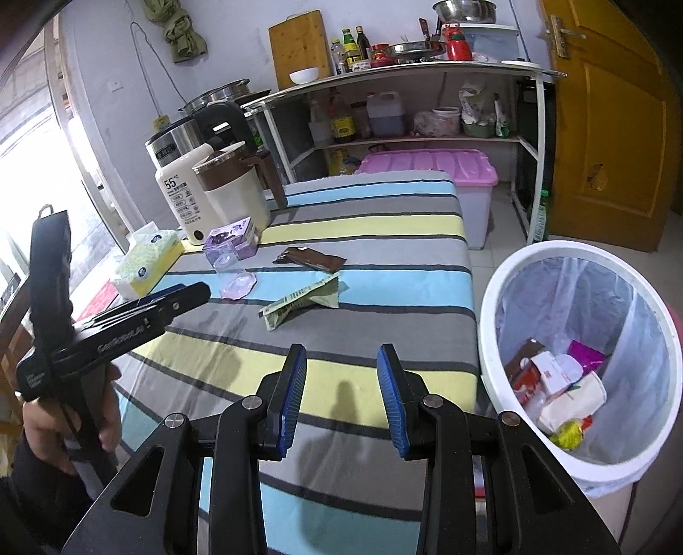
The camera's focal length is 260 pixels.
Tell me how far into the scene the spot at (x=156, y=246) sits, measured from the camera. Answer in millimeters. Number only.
369
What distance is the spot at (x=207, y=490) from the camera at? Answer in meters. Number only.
0.131
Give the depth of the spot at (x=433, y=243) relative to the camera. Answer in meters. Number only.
0.267
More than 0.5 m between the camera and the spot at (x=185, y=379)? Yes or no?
no
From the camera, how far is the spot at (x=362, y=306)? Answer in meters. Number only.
0.229
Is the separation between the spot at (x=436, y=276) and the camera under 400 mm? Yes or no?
yes
